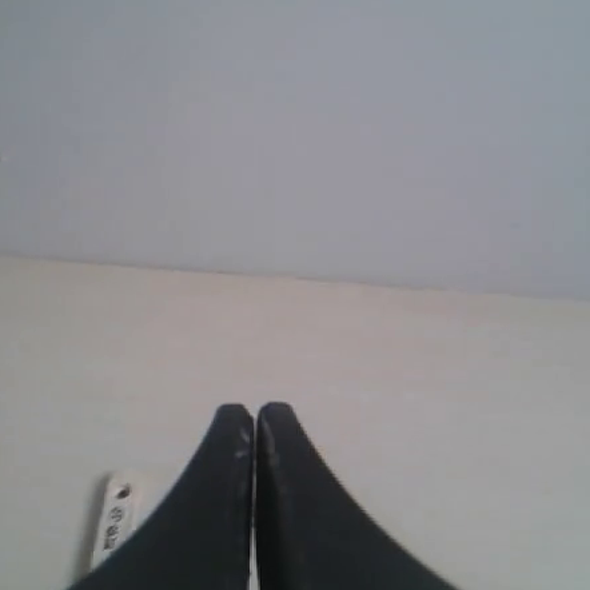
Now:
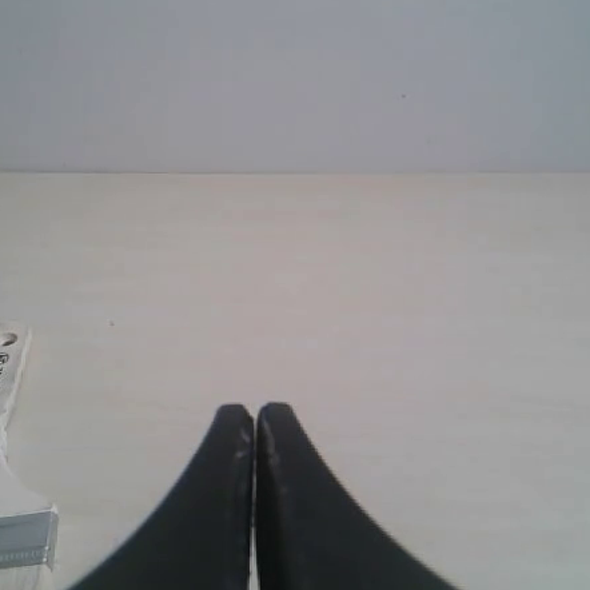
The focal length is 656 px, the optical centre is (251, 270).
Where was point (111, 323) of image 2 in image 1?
hidden
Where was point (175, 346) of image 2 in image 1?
hidden
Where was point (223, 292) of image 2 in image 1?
[323, 451]
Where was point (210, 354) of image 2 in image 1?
hidden
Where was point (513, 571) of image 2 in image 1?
out of view
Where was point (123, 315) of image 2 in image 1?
hidden
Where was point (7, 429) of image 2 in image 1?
out of view
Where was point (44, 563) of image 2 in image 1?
out of view
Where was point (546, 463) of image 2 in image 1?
out of view
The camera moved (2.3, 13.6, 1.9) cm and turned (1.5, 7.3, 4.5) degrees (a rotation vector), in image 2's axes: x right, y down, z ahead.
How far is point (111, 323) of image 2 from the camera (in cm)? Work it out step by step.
Match in image 1: hidden, so can't triangulate
Estimated depth ~ 46.5 cm
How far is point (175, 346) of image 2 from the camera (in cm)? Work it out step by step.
Match in image 1: hidden, so can't triangulate
Estimated depth ~ 44.2 cm
